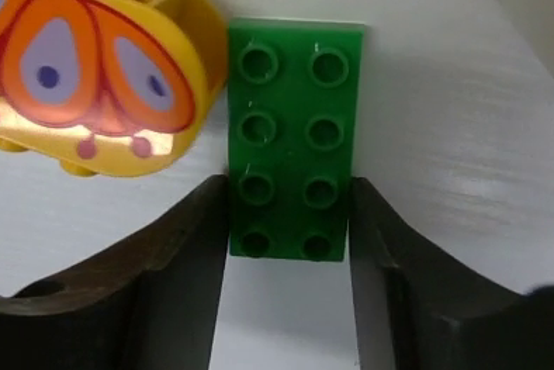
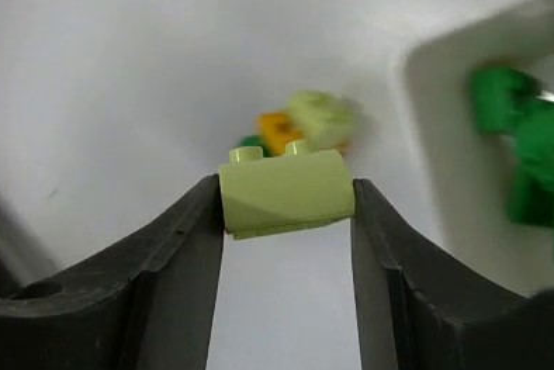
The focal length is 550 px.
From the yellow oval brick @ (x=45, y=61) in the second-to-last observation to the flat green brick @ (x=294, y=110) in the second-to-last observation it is 55 millimeters.
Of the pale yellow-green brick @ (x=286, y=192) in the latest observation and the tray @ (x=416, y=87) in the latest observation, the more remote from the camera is the tray.
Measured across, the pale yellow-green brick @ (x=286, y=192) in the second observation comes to 19 millimeters.
